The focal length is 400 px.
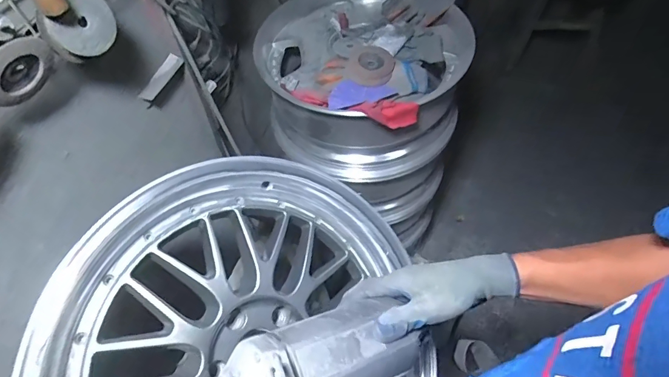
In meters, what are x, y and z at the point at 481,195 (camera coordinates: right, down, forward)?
(0.607, 0.026, 1.691)

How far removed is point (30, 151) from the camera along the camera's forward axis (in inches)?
22.50

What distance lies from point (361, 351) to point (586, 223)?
167.3 cm

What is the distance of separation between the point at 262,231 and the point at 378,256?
24.5cm

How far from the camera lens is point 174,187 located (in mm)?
517

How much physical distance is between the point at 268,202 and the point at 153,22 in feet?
1.374

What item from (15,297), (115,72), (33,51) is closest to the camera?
(33,51)

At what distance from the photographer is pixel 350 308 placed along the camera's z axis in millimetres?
460

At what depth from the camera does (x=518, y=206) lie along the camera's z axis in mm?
1741

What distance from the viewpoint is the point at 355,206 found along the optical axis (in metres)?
0.623

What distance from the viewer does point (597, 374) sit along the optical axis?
0.257 meters

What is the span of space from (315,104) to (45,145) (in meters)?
0.462

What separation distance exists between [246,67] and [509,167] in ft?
3.998

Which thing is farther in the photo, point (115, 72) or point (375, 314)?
point (115, 72)

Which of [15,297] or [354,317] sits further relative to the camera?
[15,297]

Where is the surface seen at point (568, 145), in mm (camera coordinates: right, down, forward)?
(1040, -194, 1816)

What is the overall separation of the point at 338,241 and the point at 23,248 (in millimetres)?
471

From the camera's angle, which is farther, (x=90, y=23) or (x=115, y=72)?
(x=115, y=72)

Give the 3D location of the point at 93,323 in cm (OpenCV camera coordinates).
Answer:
(-27.5, 15.3, 45.8)

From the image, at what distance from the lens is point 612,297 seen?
1.389ft

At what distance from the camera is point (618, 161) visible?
178.5cm

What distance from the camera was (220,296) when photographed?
0.510 metres

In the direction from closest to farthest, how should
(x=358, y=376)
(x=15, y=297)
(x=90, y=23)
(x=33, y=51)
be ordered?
(x=358, y=376)
(x=33, y=51)
(x=90, y=23)
(x=15, y=297)
